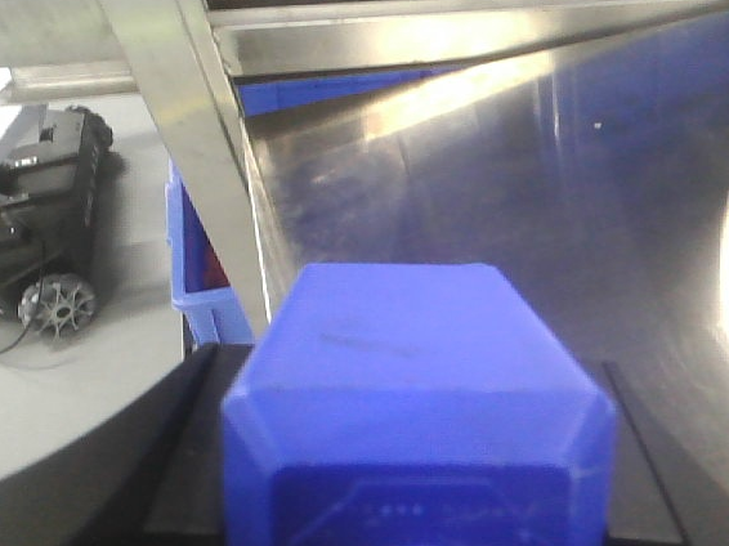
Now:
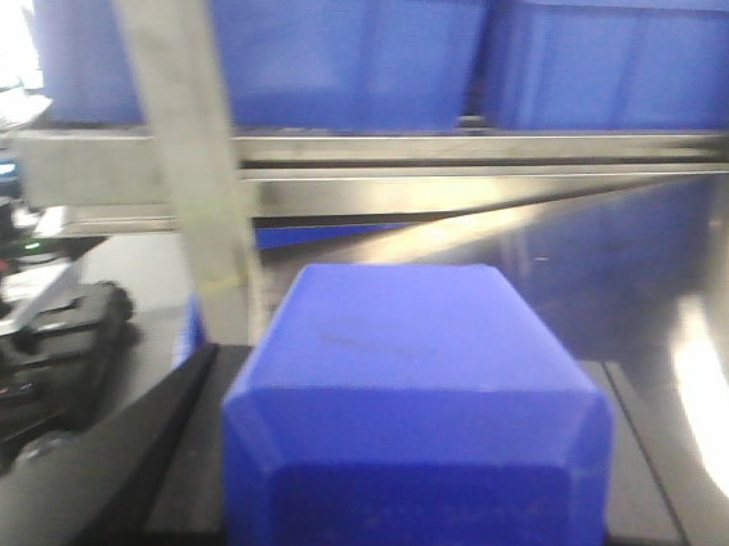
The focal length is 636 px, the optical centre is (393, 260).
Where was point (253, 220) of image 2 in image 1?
[233, 80]
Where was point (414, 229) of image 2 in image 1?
[437, 82]
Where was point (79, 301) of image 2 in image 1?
[50, 132]
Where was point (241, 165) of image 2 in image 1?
[208, 4]
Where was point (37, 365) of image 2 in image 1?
[20, 205]
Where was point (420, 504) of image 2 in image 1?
moved
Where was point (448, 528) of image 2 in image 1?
moved
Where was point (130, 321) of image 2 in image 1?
[110, 150]
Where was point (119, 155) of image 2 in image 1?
out of view
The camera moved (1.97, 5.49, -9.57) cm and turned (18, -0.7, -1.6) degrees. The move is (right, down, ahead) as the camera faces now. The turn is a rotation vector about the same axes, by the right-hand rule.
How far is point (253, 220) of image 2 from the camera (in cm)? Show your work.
In image 1: (233, 80)
Lens distortion: small
With the camera's turn undone = (233, 80) rotated by (-18, 0.7, 1.6) degrees = (249, 281)
Shift in y = 281 - 220 = 61 px
Pixels from centre = 281 - 260 = 21 px
Depth = (focal length × move down - pixels from centre × move ahead) / shift = (636 × 5.49 - 21 × (-9.57)) / 61 = (3491.64 - (-200.97)) / 61 = 3692.61 / 61 = 60.5 cm
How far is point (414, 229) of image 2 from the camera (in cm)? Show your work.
In image 1: (437, 82)
Lens distortion: small
With the camera's turn undone = (437, 82) rotated by (-18, 0.7, 1.6) degrees = (445, 288)
Shift in y = 288 - 229 = 59 px
Pixels from centre = 288 - 260 = 28 px
Depth = (focal length × move down - pixels from centre × move ahead) / shift = (636 × 5.49 - 28 × (-9.57)) / 59 = (3491.64 - (-267.96)) / 59 = 3759.6 / 59 = 63.7 cm
